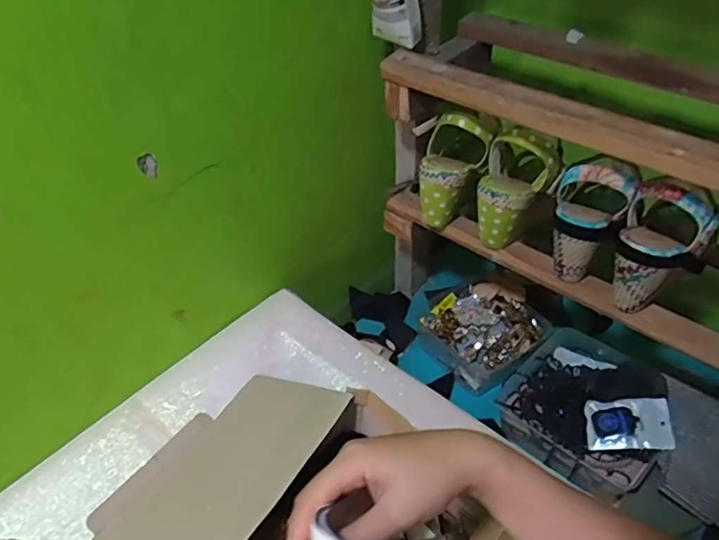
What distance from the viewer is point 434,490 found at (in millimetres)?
325

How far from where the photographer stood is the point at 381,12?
65.8 centimetres

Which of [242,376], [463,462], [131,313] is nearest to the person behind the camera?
[463,462]

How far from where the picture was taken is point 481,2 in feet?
2.87

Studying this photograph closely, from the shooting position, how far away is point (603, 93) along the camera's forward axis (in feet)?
2.67

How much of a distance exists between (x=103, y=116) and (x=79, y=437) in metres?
0.37

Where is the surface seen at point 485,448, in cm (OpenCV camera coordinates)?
(7.8, 11.1, 34.2)

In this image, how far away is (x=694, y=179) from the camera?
50.1cm

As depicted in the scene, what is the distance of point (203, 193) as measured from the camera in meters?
0.64

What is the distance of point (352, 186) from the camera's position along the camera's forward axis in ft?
2.77

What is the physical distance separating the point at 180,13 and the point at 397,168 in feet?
1.28

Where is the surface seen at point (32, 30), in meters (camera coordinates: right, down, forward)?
(-0.255, -0.187, 0.445)

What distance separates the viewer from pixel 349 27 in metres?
0.69

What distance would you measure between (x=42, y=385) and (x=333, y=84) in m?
0.49

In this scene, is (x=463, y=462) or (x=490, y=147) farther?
(x=490, y=147)

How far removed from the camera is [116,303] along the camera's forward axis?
60.5 centimetres

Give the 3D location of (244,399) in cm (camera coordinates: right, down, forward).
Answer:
(-13.4, 15.2, 65.0)

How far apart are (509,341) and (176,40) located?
22.76 inches

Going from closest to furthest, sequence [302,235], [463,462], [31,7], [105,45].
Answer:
1. [463,462]
2. [31,7]
3. [105,45]
4. [302,235]

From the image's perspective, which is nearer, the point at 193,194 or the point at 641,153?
the point at 641,153

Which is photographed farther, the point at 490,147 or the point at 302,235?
the point at 302,235

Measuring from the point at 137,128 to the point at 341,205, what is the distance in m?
0.36
